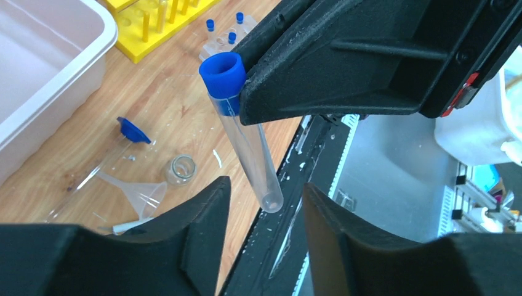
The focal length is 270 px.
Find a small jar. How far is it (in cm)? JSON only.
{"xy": [180, 168], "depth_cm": 38.0}
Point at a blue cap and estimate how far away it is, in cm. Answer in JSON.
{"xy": [221, 69], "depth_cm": 7.7}
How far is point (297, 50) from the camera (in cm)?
7.8
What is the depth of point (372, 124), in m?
0.662
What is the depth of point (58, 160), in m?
0.366
